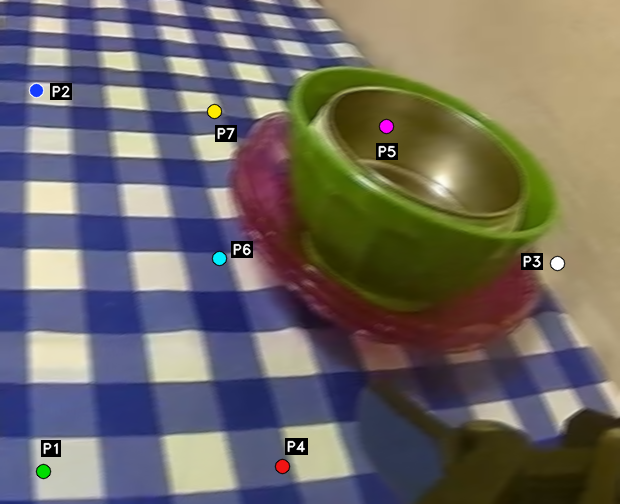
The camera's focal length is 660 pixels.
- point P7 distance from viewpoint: 47.2 centimeters
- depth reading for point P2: 42.5 centimeters
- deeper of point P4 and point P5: point P5
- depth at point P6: 36.3 centimeters
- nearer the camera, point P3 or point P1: point P1
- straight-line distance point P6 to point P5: 12.3 centimeters
